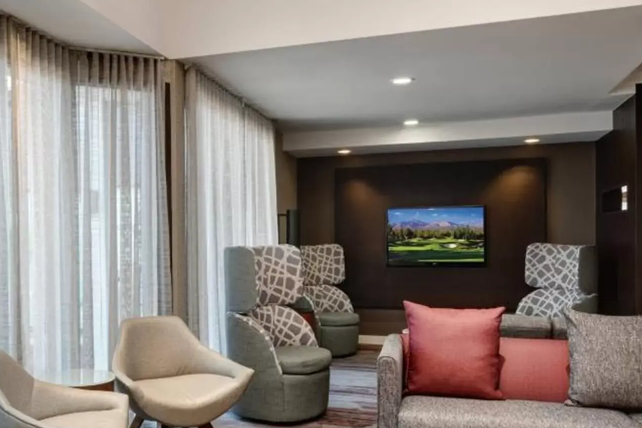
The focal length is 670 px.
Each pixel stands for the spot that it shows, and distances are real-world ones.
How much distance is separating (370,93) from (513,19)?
6.84ft

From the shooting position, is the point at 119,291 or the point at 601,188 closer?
the point at 119,291

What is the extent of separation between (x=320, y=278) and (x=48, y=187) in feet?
16.0

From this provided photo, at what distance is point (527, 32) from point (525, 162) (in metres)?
4.28

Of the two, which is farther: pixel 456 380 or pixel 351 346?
pixel 351 346

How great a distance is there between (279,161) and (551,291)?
3.27 meters

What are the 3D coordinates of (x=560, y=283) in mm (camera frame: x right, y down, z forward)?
(2397, 758, 7713)

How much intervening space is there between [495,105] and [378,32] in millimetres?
3088

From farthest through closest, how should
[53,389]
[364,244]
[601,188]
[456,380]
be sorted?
[364,244]
[601,188]
[456,380]
[53,389]

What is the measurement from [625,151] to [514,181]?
2154 millimetres

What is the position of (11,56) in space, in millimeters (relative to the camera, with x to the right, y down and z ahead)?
(-1679, -865, 3442)

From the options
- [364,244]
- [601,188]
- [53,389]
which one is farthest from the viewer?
[364,244]

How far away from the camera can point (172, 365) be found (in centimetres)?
393

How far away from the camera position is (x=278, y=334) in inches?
200

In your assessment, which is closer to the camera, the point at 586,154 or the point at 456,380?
the point at 456,380

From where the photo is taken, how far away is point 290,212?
8439mm

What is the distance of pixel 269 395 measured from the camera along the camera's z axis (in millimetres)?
4615

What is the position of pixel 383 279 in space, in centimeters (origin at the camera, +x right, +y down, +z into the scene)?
(71, 84, 878)

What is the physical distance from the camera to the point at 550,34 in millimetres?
4660

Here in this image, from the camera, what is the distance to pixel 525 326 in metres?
4.54

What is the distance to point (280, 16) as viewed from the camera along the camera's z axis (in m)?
4.52

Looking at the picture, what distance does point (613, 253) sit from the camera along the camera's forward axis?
678 centimetres

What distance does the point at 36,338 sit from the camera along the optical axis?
140 inches
